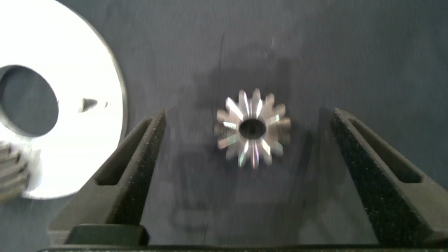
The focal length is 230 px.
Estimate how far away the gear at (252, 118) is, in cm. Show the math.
Actual size ~ 4.0 cm
Endpoints: (250, 159), (255, 89)
Size in pixels = sqrt((255 - 250)**2 + (159 - 89)**2) = 70 px
Distance from the camera = focal length * actual size / size in pixels = 230 * 4.0 / 70 = 13.1 cm
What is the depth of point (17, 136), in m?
0.158
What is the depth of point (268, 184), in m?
0.158
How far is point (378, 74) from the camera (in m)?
0.138
